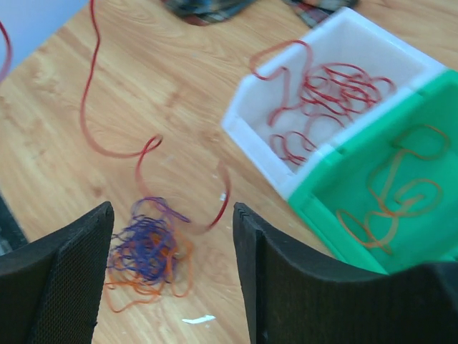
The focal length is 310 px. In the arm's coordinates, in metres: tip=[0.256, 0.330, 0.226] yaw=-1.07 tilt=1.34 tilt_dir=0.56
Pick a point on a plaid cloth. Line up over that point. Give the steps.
Plaid cloth: pixel (202, 16)
Going straight down, the gripper lands at: (231, 272)
Gap right in the picture ≈ -0.017 m
Gap up in the picture ≈ 0.382 m
Picture right, in the arm's axes = (cos(yaw), sin(yaw)) = (cos(-1.07), sin(-1.07)) = (0.480, -0.877)
Picture up, in the arm's axes = (-sin(yaw), cos(yaw)) = (0.877, 0.480)
Move = gap right * picture right + gap up * picture up = -0.017 * (0.480, -0.877) + 0.382 * (0.877, 0.480) = (0.327, 0.198) m
New position = tip + move = (0.256, 0.330) + (0.327, 0.198) = (0.583, 0.528) m
Distance to move = sqrt(0.327^2 + 0.198^2) = 0.382 m
Lined up before moving (within 0.02 m)? 0.382 >= 0.02, so no
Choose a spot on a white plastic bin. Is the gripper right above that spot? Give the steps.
White plastic bin: pixel (348, 39)
Going straight down, the gripper lands at: (231, 272)
Gap right in the picture ≈ 0.153 m
Gap up in the picture ≈ 0.229 m
Picture right, in the arm's axes = (cos(yaw), sin(yaw)) = (cos(-1.07), sin(-1.07)) = (0.480, -0.877)
Picture up, in the arm's axes = (-sin(yaw), cos(yaw)) = (0.877, 0.480)
Move = gap right * picture right + gap up * picture up = 0.153 * (0.480, -0.877) + 0.229 * (0.877, 0.480) = (0.274, -0.024) m
New position = tip + move = (0.256, 0.330) + (0.274, -0.024) = (0.530, 0.306) m
Distance to move = sqrt(0.274^2 + (-0.024)^2) = 0.275 m
Lined up (within 0.02 m)? 0.275 >= 0.02, so no
